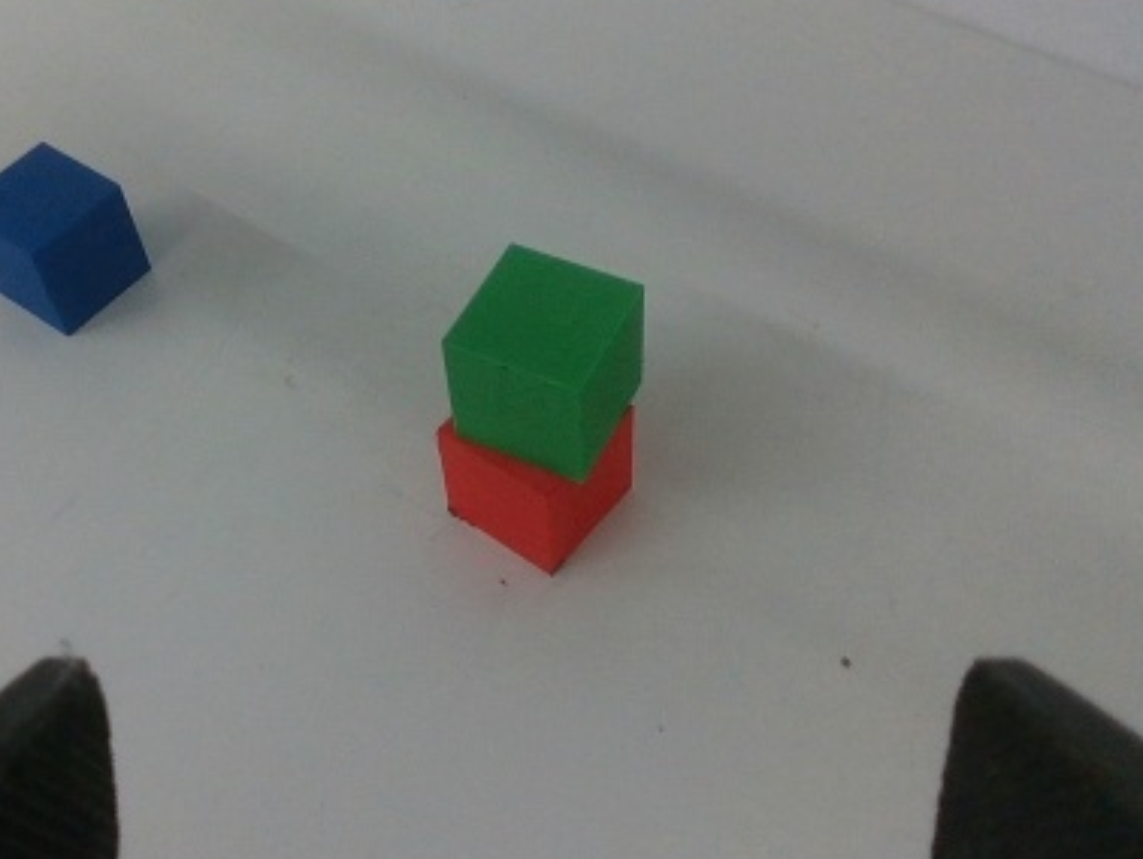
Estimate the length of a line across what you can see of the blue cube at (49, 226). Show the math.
Actual span ≈ 6.8 cm
Opposite edges: (7, 170), (107, 303)
Span in the image = √((107 − 7)² + (303 − 170)²) = 166 px
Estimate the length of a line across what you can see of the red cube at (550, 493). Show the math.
Actual span ≈ 6.6 cm
Opposite edges: (449, 500), (627, 488)
Span in the image = √((627 − 449)² + (500 − 488)²) = 178 px
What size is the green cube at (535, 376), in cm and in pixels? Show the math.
Actual span ≈ 6.5 cm
Opposite edges: (507, 451), (577, 267)
Span in the image = √((577 − 507)² + (451 − 267)²) = 197 px
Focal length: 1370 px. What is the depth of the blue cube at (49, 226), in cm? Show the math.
Distance = focal length × actual span ÷ span in the image = 1370 × 6.8 ÷ 166 = 56.1 cm
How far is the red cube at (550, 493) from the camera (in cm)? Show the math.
Distance = focal length × actual span ÷ span in the image = 1370 × 6.6 ÷ 178 = 50.8 cm
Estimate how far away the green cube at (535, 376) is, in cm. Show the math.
Distance = focal length × actual span ÷ span in the image = 1370 × 6.5 ÷ 197 = 45.2 cm
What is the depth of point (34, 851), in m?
0.099
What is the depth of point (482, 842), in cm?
44.0
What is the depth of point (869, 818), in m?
0.435
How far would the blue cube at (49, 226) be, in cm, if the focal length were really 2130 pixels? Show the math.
Distance = focal length × actual span ÷ span in the image = 2130 × 6.8 ÷ 166 = 87.3 cm
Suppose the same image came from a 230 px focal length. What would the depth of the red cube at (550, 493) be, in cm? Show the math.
Distance = focal length × actual span ÷ span in the image = 230 × 6.6 ÷ 178 = 8.5 cm
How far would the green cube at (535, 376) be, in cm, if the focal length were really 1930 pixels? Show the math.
Distance = focal length × actual span ÷ span in the image = 1930 × 6.5 ÷ 197 = 63.7 cm
